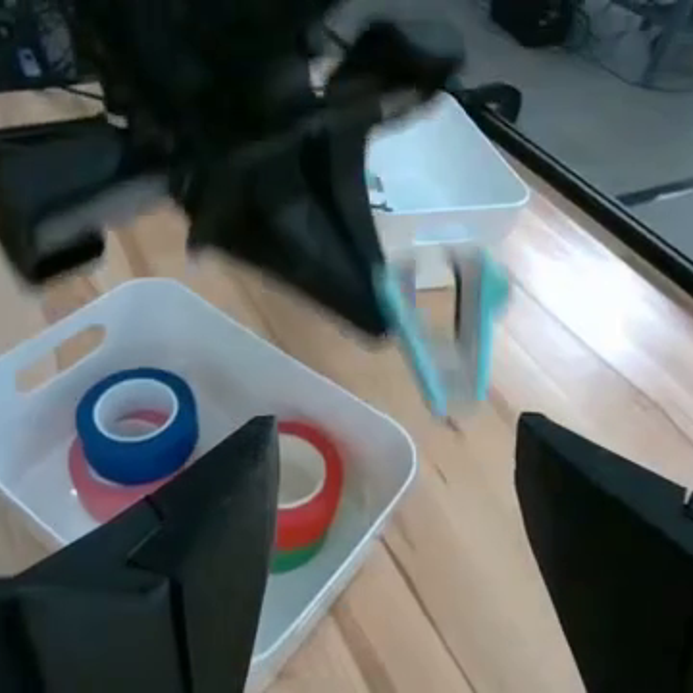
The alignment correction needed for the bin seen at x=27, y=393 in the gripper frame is 181 mm left and 83 mm down.
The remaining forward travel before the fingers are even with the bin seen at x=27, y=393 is 202 mm.
